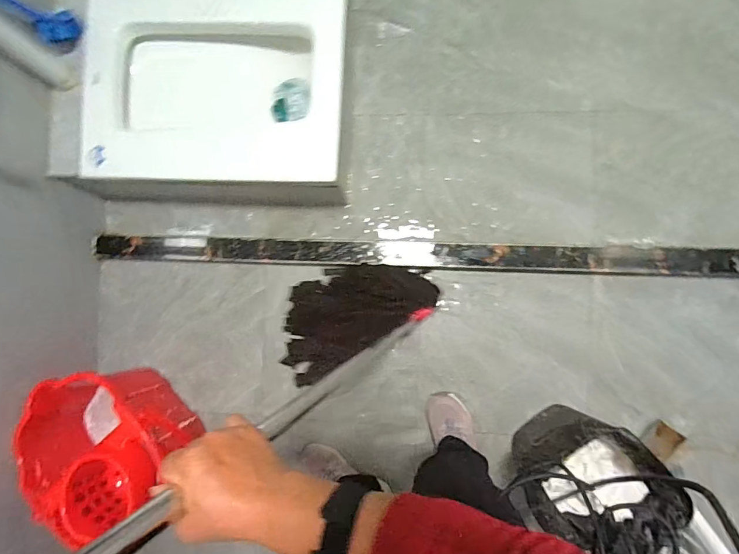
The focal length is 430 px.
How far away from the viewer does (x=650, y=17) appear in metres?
1.145

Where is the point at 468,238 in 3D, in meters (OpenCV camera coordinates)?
(0.243, -0.096, 1.085)

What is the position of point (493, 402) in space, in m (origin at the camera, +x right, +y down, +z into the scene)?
(0.300, 0.307, 1.065)

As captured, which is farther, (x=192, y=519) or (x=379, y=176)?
(x=379, y=176)

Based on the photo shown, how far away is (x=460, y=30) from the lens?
113.2 cm

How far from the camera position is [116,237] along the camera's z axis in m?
1.094

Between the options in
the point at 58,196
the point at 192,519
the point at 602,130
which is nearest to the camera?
the point at 192,519

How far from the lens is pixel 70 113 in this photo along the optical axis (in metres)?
0.976

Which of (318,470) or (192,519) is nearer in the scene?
(192,519)

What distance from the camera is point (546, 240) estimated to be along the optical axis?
1.067 metres

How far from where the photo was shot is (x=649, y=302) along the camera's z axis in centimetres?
104.9

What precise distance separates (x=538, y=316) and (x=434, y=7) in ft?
2.745

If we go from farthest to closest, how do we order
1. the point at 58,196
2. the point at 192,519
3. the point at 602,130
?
the point at 602,130
the point at 58,196
the point at 192,519

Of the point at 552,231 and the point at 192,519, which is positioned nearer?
the point at 192,519

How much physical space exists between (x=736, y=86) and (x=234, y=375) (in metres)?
1.437

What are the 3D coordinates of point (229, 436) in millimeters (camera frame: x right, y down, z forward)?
(-121, 138, 356)

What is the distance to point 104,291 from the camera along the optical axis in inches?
43.67

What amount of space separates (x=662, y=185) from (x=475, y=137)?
0.447 metres

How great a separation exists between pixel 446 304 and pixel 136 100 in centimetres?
91.5

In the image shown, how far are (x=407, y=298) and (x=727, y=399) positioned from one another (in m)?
0.751

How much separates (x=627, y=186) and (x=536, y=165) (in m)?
0.211

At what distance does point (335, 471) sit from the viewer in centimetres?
106.2

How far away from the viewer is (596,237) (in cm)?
104.5
